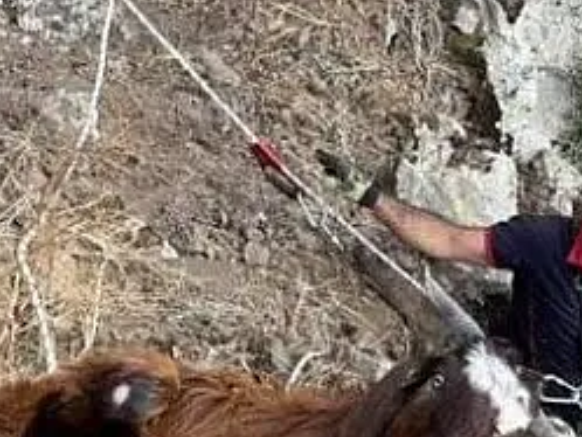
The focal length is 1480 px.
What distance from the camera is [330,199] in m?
6.08

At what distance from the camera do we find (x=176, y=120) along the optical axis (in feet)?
19.7

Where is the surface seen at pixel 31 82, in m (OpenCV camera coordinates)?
(-0.98, -0.51, 5.74)

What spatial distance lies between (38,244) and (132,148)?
78 centimetres

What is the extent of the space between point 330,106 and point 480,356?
344 centimetres

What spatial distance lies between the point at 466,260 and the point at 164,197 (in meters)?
1.33

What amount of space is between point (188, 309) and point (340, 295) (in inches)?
30.4

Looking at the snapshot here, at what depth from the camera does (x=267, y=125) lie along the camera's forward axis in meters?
6.19

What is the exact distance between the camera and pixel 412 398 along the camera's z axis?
9.91 ft

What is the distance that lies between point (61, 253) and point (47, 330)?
499 millimetres

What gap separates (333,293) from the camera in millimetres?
5716

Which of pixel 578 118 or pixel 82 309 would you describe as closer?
pixel 82 309

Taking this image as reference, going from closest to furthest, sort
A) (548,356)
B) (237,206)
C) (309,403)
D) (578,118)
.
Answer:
(309,403)
(548,356)
(237,206)
(578,118)

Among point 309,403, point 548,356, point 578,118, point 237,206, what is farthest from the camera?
point 578,118

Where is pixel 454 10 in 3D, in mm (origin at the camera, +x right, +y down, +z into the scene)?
(766, -970, 6949)

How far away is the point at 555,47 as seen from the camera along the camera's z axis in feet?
23.2

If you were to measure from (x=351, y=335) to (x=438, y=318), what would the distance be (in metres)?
0.34

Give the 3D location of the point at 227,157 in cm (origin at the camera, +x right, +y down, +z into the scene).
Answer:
(-25, -24, 602)

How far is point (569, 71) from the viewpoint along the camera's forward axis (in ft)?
23.1

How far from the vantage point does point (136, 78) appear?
6083 mm

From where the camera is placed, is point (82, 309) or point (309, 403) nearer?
point (309, 403)

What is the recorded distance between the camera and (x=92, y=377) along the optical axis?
354cm

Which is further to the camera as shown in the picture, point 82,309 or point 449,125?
point 449,125
